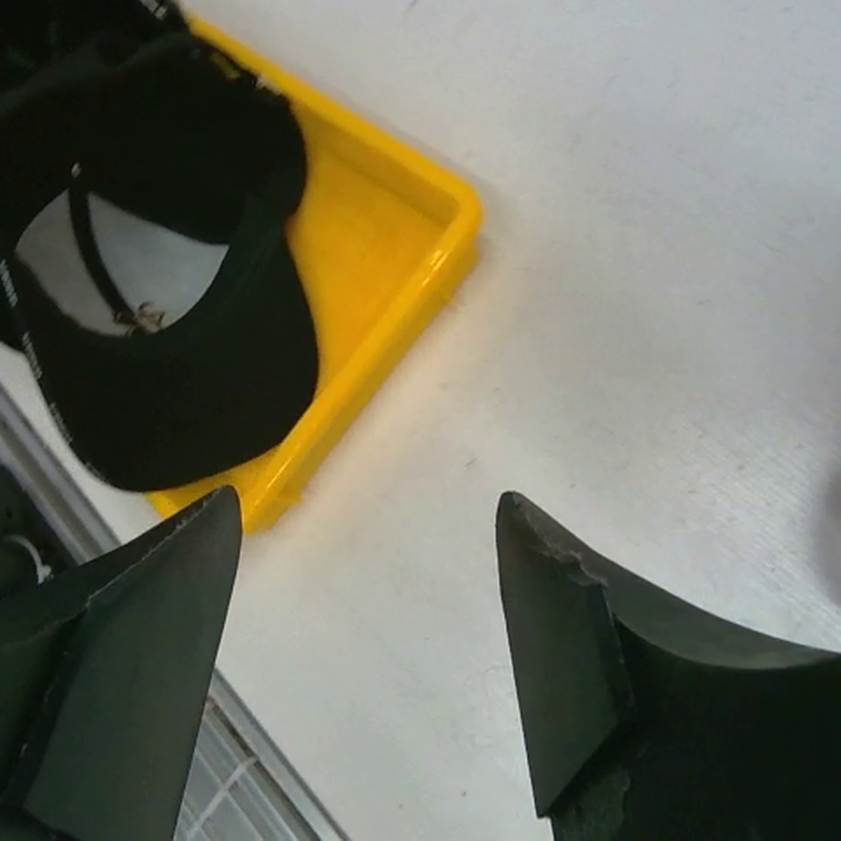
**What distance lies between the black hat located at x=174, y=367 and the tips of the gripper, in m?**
0.28 metres.

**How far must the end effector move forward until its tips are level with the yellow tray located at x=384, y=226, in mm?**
291 millimetres.

